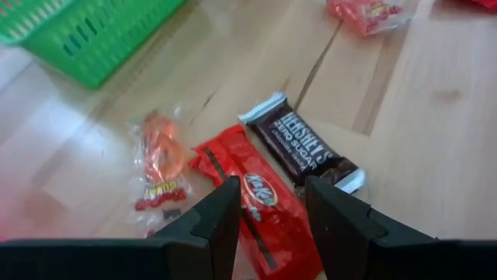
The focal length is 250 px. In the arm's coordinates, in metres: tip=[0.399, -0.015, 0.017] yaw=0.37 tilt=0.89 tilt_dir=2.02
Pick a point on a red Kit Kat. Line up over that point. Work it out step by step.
Red Kit Kat: at (260, 204)
Where the gripper would land: (274, 193)
Offset right in the image ≈ -0.006 m
Offset up in the image ≈ -0.005 m
Image right, in the arm's axes = (cos(yaw), sin(yaw)) = (cos(0.37), sin(0.37)) = (0.932, 0.362)
Image up, in the arm's axes = (-sin(yaw), cos(yaw)) = (-0.362, 0.932)
Move = offset right × image right + offset up × image up = -0.006 × (0.932, 0.362) + (-0.005) × (-0.362, 0.932) = (-0.004, -0.007) m
Target = tip + move = (0.399, -0.015) + (-0.004, -0.007) = (0.395, -0.022) m
Length of the move = √((-0.004)² + (-0.007)²) = 0.008 m
Already lined up (within 0.02 m)? 0.008 < 0.02, so yes
